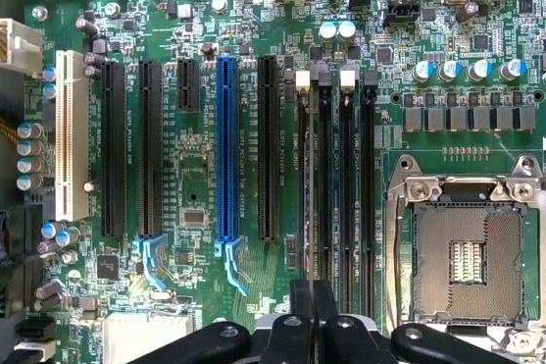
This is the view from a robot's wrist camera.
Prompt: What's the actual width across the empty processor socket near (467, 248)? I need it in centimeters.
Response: 4.8cm.

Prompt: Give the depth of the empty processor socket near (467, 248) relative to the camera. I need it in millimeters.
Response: 185mm.

